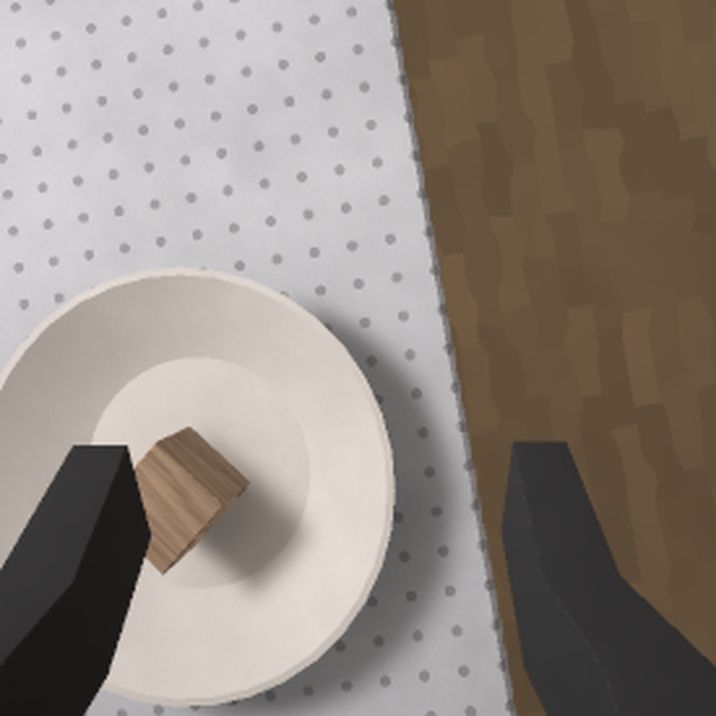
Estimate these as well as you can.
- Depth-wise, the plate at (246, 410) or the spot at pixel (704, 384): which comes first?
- The plate at (246, 410) is the nearer one.
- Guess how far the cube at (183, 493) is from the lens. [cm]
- I'd say 27.9 cm.
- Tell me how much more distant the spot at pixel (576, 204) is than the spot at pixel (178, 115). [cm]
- The spot at pixel (576, 204) is 88.2 cm farther back.
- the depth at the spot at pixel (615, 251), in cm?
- About 118.6 cm from the camera.
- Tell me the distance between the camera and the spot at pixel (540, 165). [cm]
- The depth is 119.2 cm.
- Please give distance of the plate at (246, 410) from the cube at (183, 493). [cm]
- roughly 4.5 cm
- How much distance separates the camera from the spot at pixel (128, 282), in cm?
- I'd estimate 29.0 cm.
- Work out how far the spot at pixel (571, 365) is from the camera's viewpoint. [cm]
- It's about 121.4 cm away.
